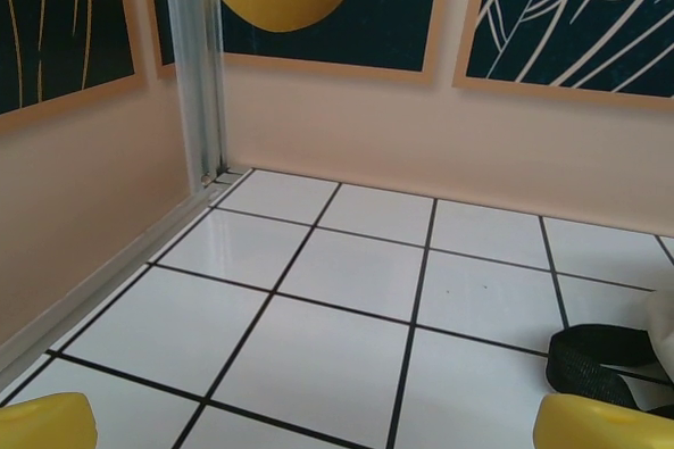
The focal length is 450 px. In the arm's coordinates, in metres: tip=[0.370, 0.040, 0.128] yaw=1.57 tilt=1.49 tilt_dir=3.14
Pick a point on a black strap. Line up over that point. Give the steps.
Black strap: at (581, 349)
Where the gripper would land: below the picture
Error right in the picture ~ 0.166 m
Error up in the picture ~ 0.137 m
Picture right, in the arm's axes = (cos(yaw), sin(yaw)) = (cos(1.57), sin(1.57)) = (0.001, 1.000)
Picture up, in the arm's axes = (-sin(yaw), cos(yaw)) = (-1.000, 0.001)
Move = error right * picture right + error up * picture up = 0.166 * (0.001, 1.000) + 0.137 * (-1.000, 0.001) = (-0.137, 0.166) m
Goal = tip + move = (0.370, 0.040) + (-0.137, 0.166) = (0.233, 0.206) m
Length of the move = sqrt((-0.137)**2 + 0.166**2) = 0.215 m
Lined up before moving (within 0.02 m)? 0.215 >= 0.02, so no
